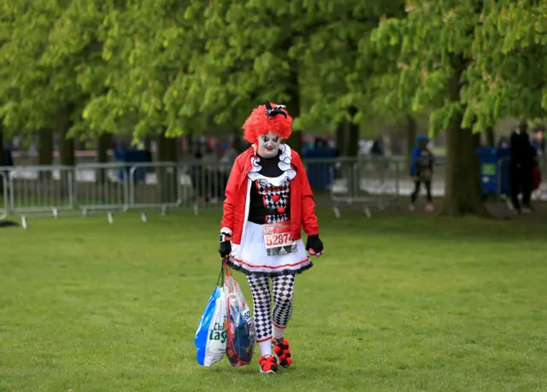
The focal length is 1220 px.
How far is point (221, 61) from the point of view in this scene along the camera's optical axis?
21.0 m

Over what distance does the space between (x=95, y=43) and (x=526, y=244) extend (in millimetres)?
12979

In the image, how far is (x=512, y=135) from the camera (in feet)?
79.8

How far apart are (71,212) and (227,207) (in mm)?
15919

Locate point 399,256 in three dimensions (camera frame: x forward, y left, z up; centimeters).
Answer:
(1628, -168, -81)

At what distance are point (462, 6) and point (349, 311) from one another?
7.49 metres

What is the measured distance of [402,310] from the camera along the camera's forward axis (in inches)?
442

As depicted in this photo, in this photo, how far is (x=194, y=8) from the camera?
2138 cm

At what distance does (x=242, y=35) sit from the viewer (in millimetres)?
20609

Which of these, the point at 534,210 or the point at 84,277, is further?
the point at 534,210

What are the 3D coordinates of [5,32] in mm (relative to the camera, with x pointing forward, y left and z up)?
(28141, 6165, 3776)

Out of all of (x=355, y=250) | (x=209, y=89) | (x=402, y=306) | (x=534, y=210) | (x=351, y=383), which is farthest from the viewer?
(x=534, y=210)

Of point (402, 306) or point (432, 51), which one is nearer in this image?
point (402, 306)

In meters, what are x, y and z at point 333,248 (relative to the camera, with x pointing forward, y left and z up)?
(17.44, -0.86, -0.76)

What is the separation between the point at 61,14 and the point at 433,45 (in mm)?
11327

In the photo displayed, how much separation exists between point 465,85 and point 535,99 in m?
1.16

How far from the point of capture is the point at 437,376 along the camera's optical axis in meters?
8.07

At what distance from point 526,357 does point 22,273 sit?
7.60m

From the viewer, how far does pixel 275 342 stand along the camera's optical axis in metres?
8.51

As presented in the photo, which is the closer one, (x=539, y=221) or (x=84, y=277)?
(x=84, y=277)

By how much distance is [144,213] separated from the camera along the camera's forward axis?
2447cm

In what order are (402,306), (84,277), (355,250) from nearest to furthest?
(402,306) → (84,277) → (355,250)

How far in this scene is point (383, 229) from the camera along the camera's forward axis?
68.4 ft
